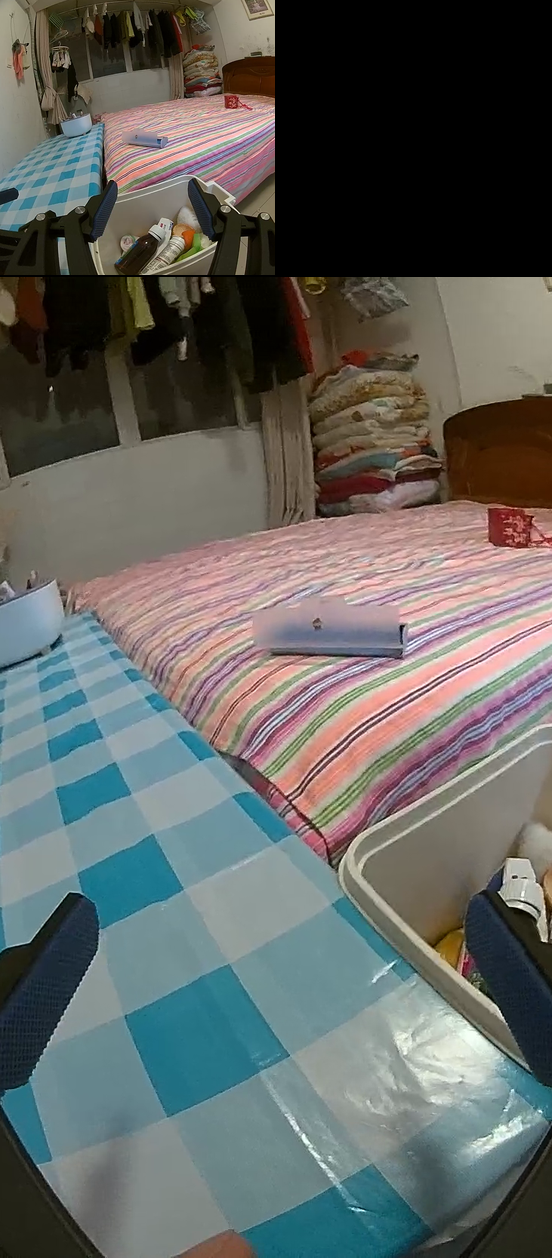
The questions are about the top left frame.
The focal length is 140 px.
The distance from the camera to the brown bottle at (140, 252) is 18 centimetres.
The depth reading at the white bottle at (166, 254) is 17 centimetres.
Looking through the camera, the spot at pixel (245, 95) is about 156 centimetres away.
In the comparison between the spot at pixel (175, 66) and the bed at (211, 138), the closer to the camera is the bed at (211, 138).
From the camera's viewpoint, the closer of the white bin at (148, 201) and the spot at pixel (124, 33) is the white bin at (148, 201).
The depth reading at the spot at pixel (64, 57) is 161 centimetres.
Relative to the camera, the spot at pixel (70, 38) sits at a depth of 209 centimetres.
